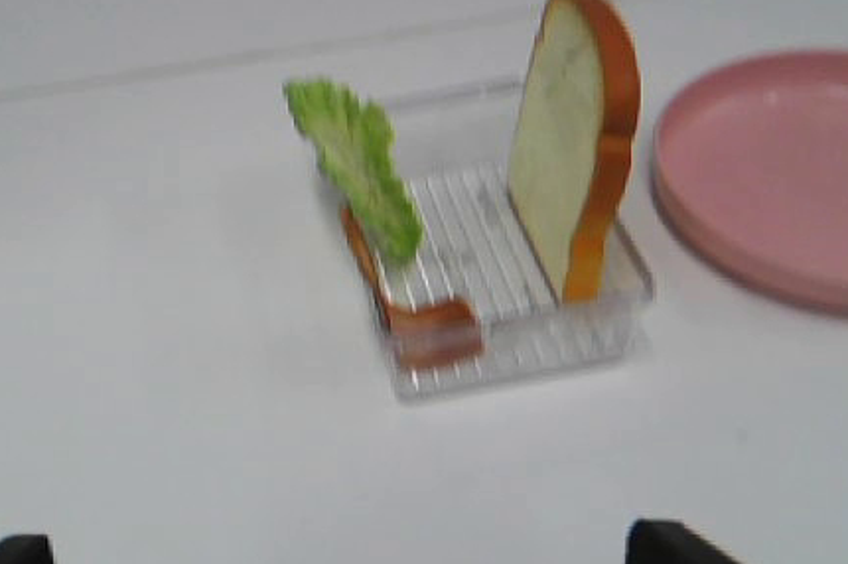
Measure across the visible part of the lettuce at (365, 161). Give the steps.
Real span ≈ 11.1 cm
Opposite edges: (315, 79), (417, 245)
Apparent span = sqrt((417 - 315)^2 + (245 - 79)^2) = 195 px
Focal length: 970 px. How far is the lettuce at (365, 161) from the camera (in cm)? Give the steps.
Depth = focal length * real span / apparent span = 970 * 11.1 / 195 = 55.2 cm
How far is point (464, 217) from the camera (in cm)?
58.0
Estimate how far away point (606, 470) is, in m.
0.450
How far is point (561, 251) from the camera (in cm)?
50.7
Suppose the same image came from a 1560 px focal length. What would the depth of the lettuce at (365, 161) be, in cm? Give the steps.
Depth = focal length * real span / apparent span = 1560 * 11.1 / 195 = 88.8 cm
